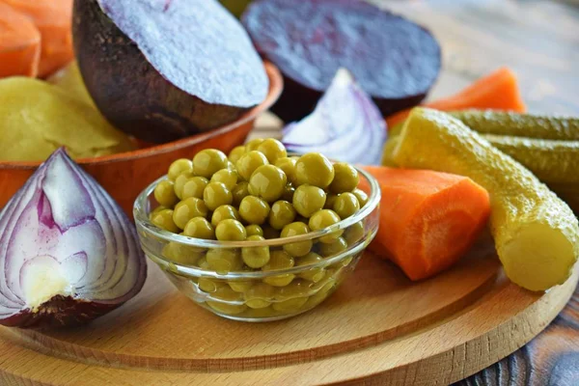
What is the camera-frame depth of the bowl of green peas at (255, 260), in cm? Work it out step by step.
Opposite edges: (132, 214), (379, 214)
Actual span across the view ≈ 7.2 cm
Span in pixels = 379 - 132 = 247 px
Focal length ≈ 1190 px
Distance from the camera = focal length × actual span / span in pixels = 1190 × 7.2 / 247 = 34.7 cm
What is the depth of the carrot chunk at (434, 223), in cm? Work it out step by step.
Opposite edges: (379, 216), (488, 216)
Actual span across the view ≈ 3.5 cm
Span in pixels = 488 - 379 = 109 px
Distance from the camera = focal length × actual span / span in pixels = 1190 × 3.5 / 109 = 38.2 cm
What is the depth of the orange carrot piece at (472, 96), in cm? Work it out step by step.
Opposite edges: (385, 120), (523, 102)
Actual span across the view ≈ 5.6 cm
Span in pixels = √((523 - 385)² + (120 - 102)²) = 139 px
Distance from the camera = focal length × actual span / span in pixels = 1190 × 5.6 / 139 = 47.9 cm
